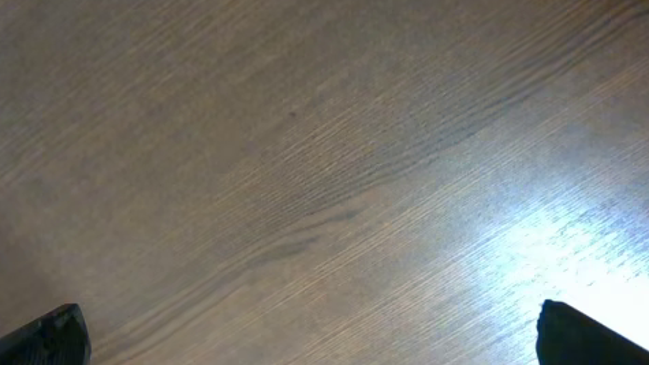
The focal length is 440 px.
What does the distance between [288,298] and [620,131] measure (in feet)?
0.94

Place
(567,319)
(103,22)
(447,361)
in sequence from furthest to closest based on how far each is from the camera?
(447,361) > (103,22) > (567,319)

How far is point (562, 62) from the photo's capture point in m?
0.34

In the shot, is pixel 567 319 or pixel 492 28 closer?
pixel 567 319

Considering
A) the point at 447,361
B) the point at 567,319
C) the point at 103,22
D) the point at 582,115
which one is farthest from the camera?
the point at 447,361

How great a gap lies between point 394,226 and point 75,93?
0.27 metres

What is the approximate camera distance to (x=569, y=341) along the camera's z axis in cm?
8.8

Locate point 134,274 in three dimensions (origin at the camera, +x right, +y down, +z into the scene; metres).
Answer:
(-0.154, 0.074, 0.352)

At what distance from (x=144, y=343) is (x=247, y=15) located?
0.906 feet

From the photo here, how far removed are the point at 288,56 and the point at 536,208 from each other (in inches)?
8.85

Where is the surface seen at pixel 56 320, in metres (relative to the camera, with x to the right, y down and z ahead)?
(-0.051, 0.027, 0.083)

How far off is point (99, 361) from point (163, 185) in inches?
6.30

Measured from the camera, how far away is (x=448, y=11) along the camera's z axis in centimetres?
33.1

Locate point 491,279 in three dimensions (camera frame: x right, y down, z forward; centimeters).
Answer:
(13.2, 7.7, 36.1)

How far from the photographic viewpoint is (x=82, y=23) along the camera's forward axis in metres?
0.32

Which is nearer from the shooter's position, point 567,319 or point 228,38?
point 567,319

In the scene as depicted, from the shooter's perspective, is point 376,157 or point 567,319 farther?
point 376,157

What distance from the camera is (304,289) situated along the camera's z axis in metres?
0.36

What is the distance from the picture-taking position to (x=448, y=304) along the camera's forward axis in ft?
1.19

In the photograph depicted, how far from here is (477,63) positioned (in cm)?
33.7

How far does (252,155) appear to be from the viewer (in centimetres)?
34.1

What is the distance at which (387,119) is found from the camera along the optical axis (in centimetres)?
34.1

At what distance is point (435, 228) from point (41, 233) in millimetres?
314
